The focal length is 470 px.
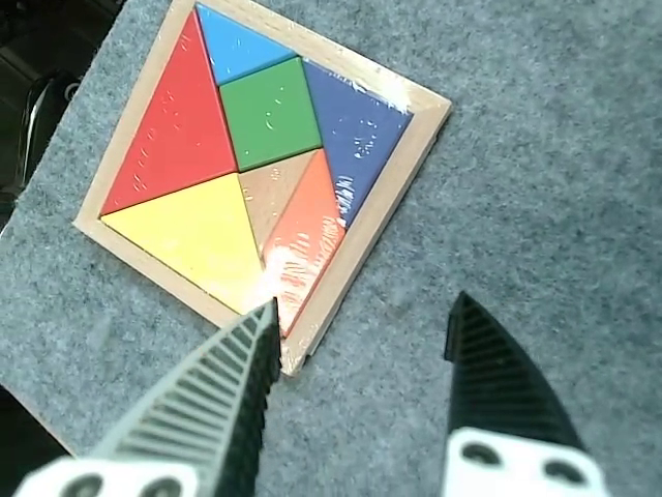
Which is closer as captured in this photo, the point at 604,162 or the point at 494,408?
the point at 494,408

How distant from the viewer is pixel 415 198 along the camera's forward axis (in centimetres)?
17.2

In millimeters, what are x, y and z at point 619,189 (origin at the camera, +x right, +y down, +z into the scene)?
(98, -17, 155)

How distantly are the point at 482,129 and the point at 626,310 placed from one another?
7.7 cm

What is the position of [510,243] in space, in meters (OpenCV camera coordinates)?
(0.067, 0.000, 0.165)

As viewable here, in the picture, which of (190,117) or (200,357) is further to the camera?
(190,117)

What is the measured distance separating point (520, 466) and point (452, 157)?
0.116 m

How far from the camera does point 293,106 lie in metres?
0.172

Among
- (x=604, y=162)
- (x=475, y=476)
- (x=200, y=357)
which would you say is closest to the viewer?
(x=475, y=476)

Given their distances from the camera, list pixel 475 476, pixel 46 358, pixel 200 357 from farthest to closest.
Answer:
pixel 46 358 > pixel 200 357 > pixel 475 476

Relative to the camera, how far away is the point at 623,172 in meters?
0.154

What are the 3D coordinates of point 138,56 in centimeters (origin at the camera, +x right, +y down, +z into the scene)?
(-7.5, -7.7, 19.6)

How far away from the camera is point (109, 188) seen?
0.196m

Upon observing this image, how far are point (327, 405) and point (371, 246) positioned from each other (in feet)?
0.217

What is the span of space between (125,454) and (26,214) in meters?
0.182

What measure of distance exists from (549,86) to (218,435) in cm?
14.9

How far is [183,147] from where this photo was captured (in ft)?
0.606

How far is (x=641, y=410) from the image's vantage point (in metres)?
0.158

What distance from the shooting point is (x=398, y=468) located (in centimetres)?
18.1

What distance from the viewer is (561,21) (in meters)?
0.155

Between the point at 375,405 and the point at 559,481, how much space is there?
0.379ft

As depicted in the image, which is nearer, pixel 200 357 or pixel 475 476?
pixel 475 476

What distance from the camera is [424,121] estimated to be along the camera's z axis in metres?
0.161
